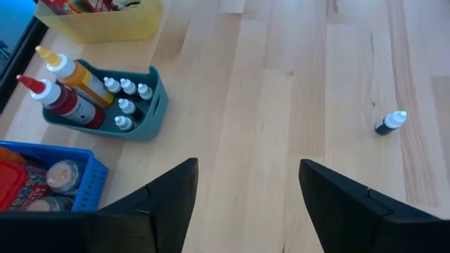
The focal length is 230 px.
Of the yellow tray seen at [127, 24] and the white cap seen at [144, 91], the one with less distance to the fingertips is the white cap.
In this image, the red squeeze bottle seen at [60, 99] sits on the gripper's left.
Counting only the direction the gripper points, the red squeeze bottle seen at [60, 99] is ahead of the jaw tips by eighteen centimetres.
